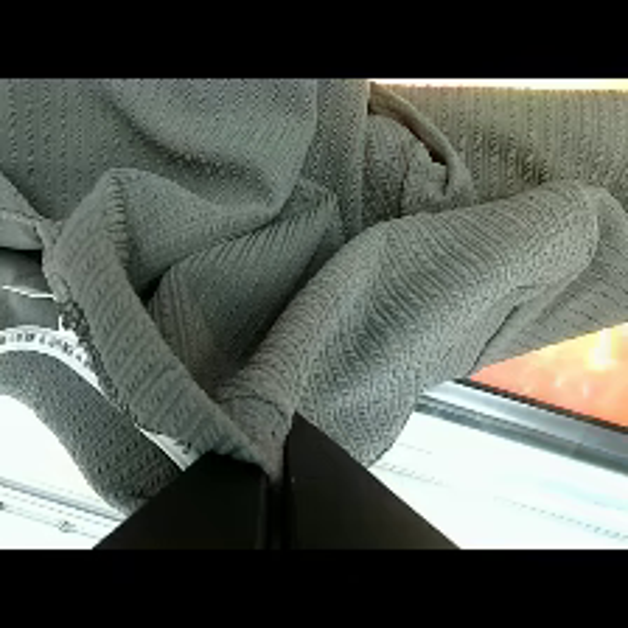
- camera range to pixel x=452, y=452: 36.6 cm.
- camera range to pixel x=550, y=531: 37.4 cm.
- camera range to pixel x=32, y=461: 41.4 cm.
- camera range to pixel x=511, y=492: 36.9 cm.
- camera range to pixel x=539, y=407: 34.9 cm.
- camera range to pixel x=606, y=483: 35.8 cm.
